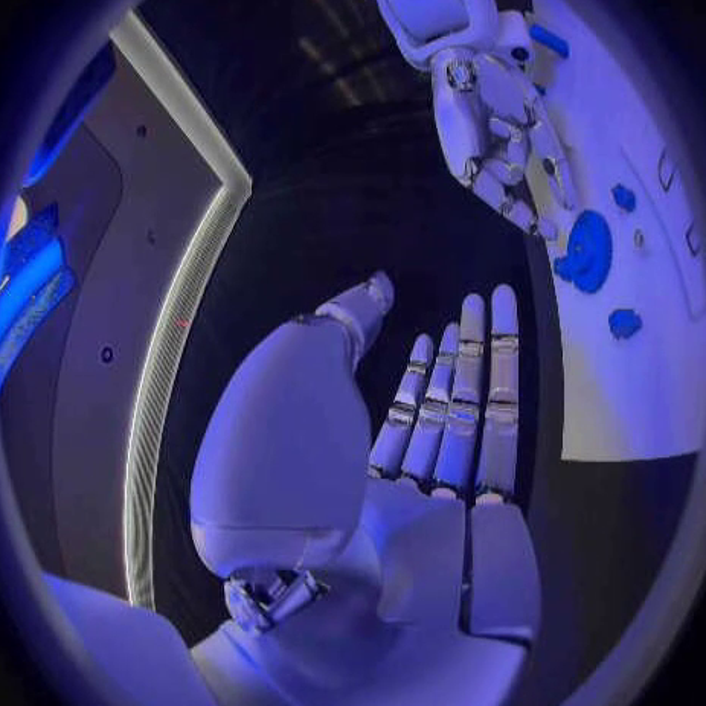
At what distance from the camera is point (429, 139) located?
86.1cm

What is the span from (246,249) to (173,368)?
0.727m

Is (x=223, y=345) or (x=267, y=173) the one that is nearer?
(x=223, y=345)

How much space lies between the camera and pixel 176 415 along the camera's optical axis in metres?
0.913

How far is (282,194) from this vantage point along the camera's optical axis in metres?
1.120

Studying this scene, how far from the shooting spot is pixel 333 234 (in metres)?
0.874

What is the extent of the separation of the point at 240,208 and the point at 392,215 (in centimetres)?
115.7

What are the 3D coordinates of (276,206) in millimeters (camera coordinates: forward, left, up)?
(1099, 465, 714)

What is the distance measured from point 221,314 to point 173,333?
0.385 meters

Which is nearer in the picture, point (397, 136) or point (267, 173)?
point (397, 136)

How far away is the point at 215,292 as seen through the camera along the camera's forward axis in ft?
3.463

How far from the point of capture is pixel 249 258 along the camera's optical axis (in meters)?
1.030

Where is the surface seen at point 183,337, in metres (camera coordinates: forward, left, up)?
(1.018, 1.032, 0.078)

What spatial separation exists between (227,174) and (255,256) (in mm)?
746

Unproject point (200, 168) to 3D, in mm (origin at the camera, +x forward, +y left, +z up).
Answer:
(996, 1066, 1034)

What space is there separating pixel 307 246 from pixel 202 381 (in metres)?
0.761

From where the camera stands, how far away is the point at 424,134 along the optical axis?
882 millimetres

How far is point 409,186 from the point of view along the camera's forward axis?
0.809 meters

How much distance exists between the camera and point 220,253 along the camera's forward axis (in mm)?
1168

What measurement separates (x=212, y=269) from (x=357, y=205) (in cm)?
98.0
